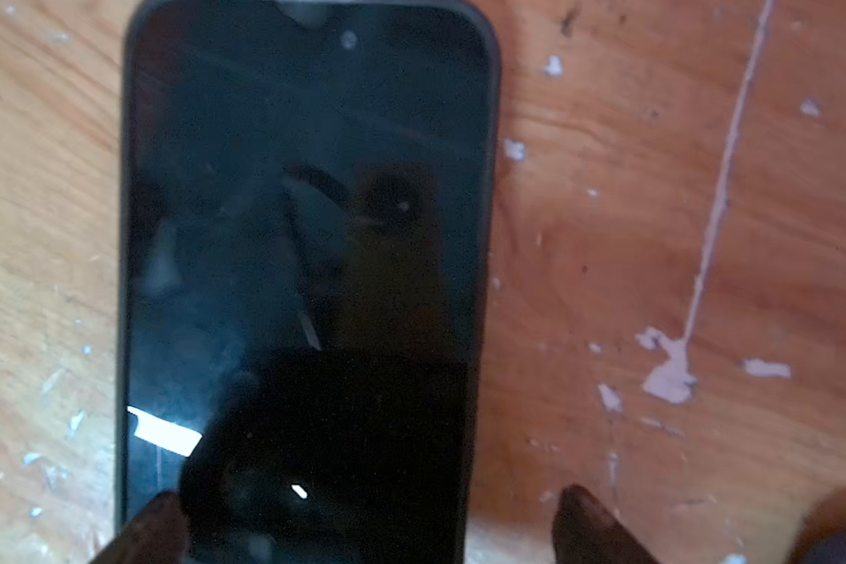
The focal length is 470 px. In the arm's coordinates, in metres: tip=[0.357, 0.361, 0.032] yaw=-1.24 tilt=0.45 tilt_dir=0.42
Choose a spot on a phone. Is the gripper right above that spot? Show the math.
Phone: at (310, 106)
Where the gripper would land: (378, 494)
Offset right in the picture ≈ -0.014 m
Offset up in the picture ≈ 0.078 m
Picture right, in the arm's axes = (cos(yaw), sin(yaw)) = (cos(-1.24), sin(-1.24)) = (0.325, -0.946)
Picture up, in the arm's axes = (-sin(yaw), cos(yaw)) = (0.946, 0.325)
Move = offset right · picture right + offset up · picture up = -0.014 · (0.325, -0.946) + 0.078 · (0.946, 0.325) = (0.069, 0.039) m
Target = tip + move = (0.357, 0.361) + (0.069, 0.039) = (0.426, 0.400) m
Distance to move = √(0.069² + 0.039²) = 0.079 m
Lined up (within 0.02 m)? 0.079 ≥ 0.02, so no
